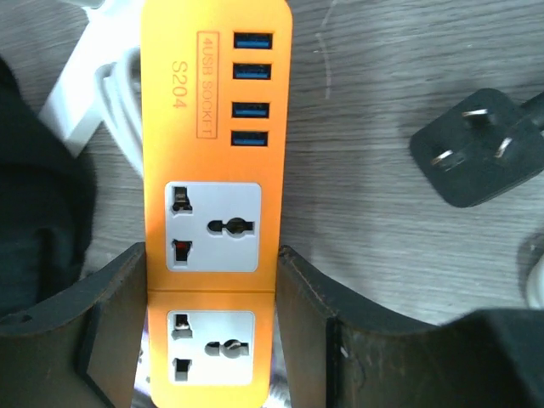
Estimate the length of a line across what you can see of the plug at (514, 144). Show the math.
Physical size ≈ 3.4 cm
Opposite edges: (483, 89), (532, 177)
Apparent size = √((532 - 483)² + (177 - 89)²) = 101 px
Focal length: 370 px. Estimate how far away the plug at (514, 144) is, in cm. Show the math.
Distance = focal length · physical size / apparent size = 370 · 3.4 / 101 = 12.5 cm
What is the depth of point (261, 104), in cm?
11.6
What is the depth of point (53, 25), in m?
0.241
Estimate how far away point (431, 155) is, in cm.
14.1
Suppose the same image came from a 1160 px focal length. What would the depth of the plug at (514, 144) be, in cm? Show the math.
Distance = focal length · physical size / apparent size = 1160 · 3.4 / 101 = 39.0 cm
